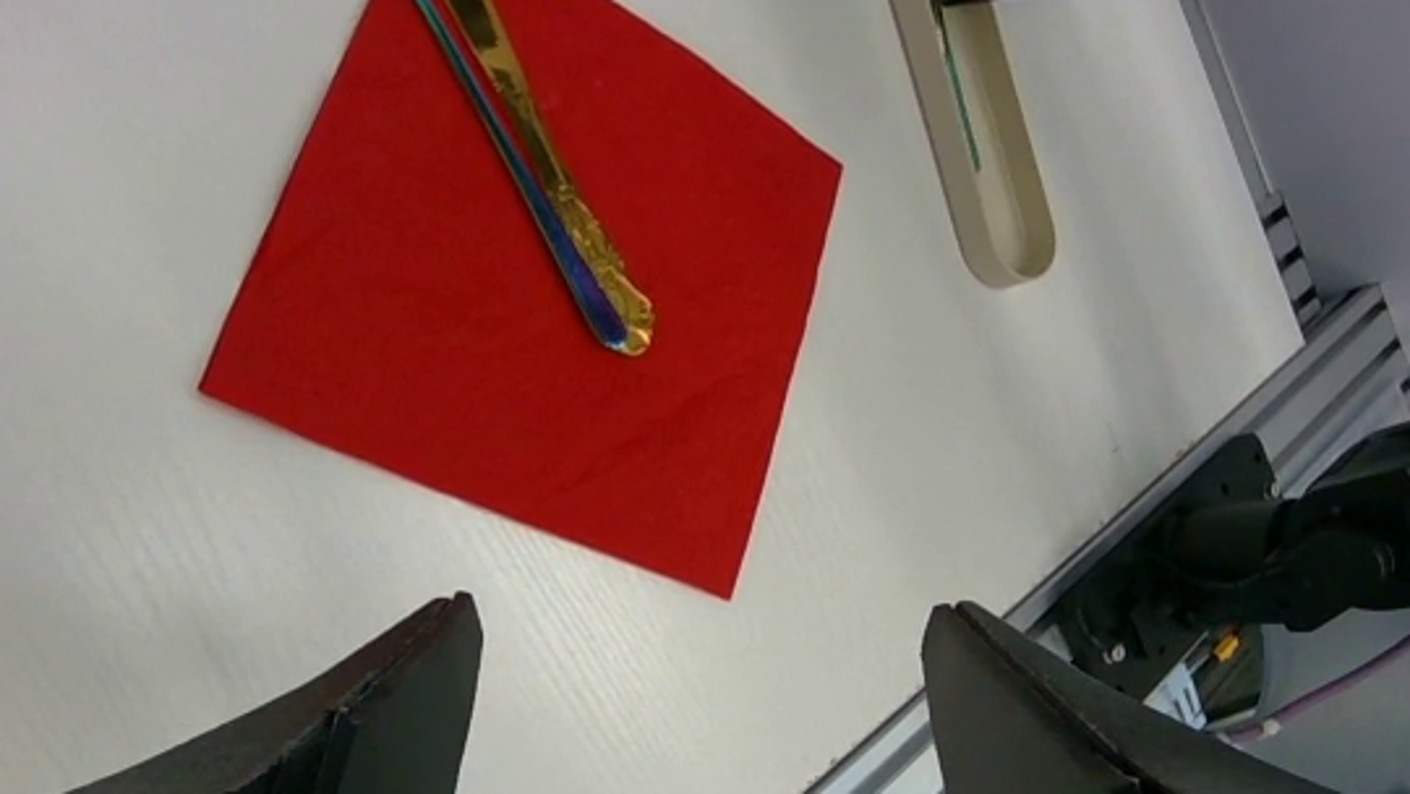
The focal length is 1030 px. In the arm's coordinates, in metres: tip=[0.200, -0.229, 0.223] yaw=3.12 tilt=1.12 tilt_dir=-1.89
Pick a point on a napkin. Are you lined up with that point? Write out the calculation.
Napkin: at (680, 476)
Spot straight below the gripper: (363, 643)
Offset right in the picture: about 0.114 m
Offset up in the picture: about 0.063 m
Picture right, in the arm's axes = (cos(yaw), sin(yaw)) = (cos(3.12), sin(3.12)) = (-1.000, 0.022)
Picture up, in the arm's axes = (-sin(yaw), cos(yaw)) = (-0.022, -1.000)
Move = offset right * picture right + offset up * picture up = 0.114 * (-1.000, 0.022) + 0.063 * (-0.022, -1.000) = (-0.115, -0.060) m
Goal = tip + move = (0.200, -0.229) + (-0.115, -0.060) = (0.085, -0.289) m
Length of the move = sqrt((-0.115)^2 + (-0.060)^2) = 0.130 m
Lined up (within 0.02 m)? 0.130 >= 0.02, so no
